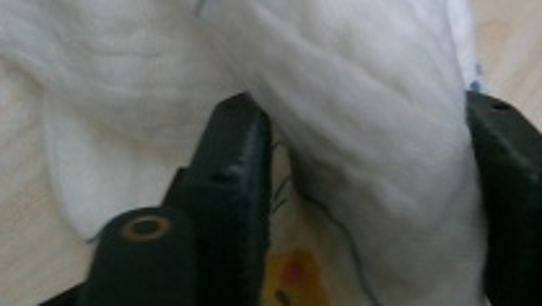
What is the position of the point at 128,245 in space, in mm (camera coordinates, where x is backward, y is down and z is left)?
(-65, 10, 16)

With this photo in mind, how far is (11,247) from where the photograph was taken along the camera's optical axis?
13.0 centimetres

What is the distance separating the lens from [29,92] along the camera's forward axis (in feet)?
0.433

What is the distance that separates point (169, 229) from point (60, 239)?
0.075m

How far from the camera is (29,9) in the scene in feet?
0.361

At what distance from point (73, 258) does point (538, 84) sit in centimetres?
14.2

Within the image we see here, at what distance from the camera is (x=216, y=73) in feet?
0.300

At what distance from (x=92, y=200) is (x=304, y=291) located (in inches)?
2.22

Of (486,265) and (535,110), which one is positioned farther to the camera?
(535,110)

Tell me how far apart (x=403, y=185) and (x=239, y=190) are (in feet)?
0.070

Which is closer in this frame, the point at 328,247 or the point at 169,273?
the point at 169,273

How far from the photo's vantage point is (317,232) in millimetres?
82

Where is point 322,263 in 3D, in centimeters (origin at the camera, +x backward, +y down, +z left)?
(-8.3, 1.6, -0.8)

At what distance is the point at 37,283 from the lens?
13.2cm

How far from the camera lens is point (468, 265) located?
0.250 feet

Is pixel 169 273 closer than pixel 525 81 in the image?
Yes

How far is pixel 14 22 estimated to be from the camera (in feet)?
0.355
